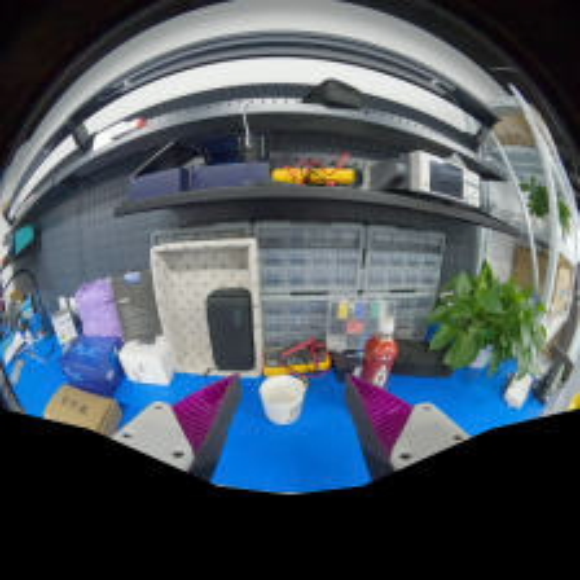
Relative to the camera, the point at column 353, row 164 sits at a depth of 62.3 centimeters.
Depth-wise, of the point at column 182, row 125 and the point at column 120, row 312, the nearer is the point at column 182, row 125.
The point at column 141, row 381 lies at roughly 49.0 centimeters from the camera.
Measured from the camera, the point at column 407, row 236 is 55.7 centimeters away.
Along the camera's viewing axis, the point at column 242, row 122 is 47.6 centimeters out.
